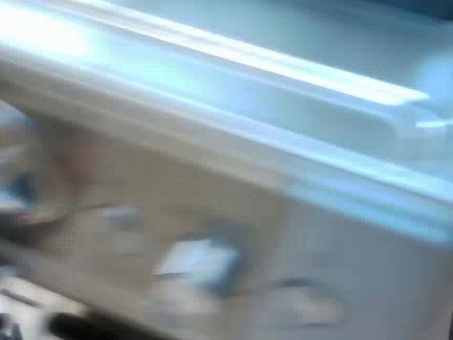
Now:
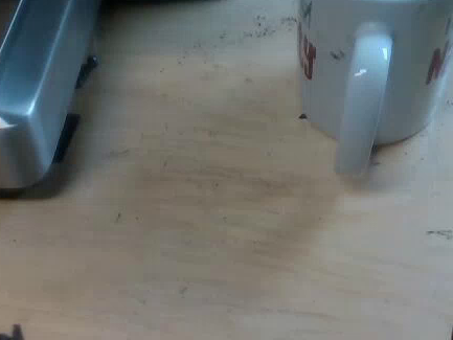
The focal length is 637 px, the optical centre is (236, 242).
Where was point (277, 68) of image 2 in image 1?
out of view
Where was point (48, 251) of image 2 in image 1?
out of view
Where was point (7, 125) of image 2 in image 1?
out of view
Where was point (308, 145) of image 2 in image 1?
out of view
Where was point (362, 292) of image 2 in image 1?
out of view
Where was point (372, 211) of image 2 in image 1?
out of view
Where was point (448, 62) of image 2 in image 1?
out of view
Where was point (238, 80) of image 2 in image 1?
out of view
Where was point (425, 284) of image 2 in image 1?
out of view
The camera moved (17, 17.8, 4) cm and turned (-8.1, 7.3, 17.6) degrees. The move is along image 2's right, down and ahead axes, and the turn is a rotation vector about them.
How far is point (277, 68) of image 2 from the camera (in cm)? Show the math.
In image 1: out of view, so can't triangulate
Depth by eye ≈ 38.8 cm
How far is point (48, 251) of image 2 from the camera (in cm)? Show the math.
In image 1: out of view, so can't triangulate
Depth by eye ≈ 33.0 cm
